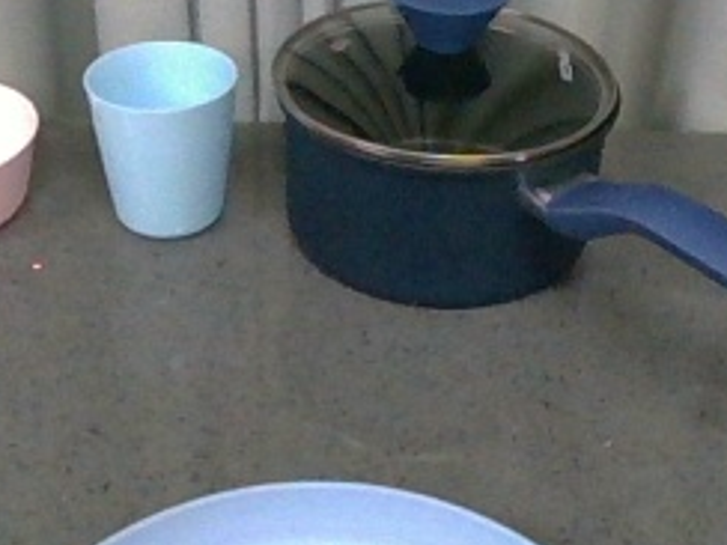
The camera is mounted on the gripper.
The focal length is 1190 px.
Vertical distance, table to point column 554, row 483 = 0.00 m.
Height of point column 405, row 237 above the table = 0.04 m.
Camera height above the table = 0.35 m.
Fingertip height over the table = 0.28 m.
